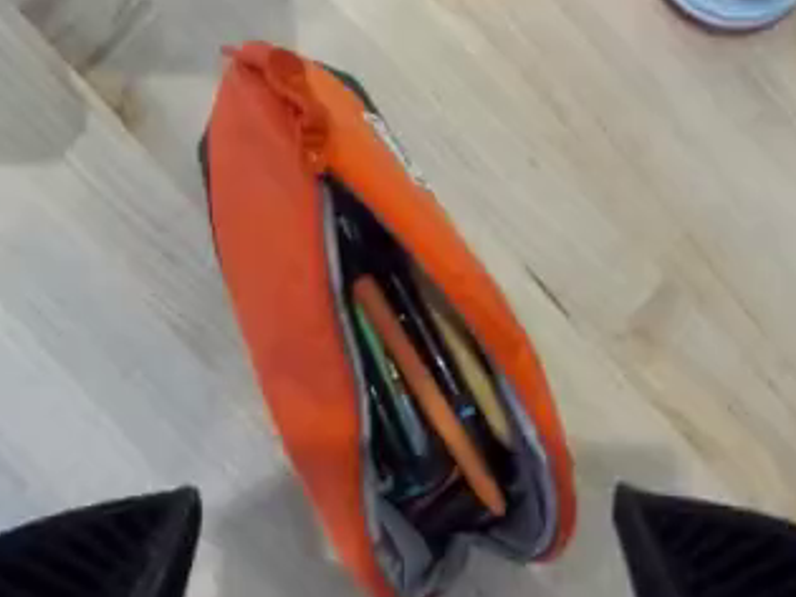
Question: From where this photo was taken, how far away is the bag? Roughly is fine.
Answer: 38 centimeters

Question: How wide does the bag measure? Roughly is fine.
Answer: 9 centimeters

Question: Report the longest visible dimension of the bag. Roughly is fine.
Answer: 21 centimeters

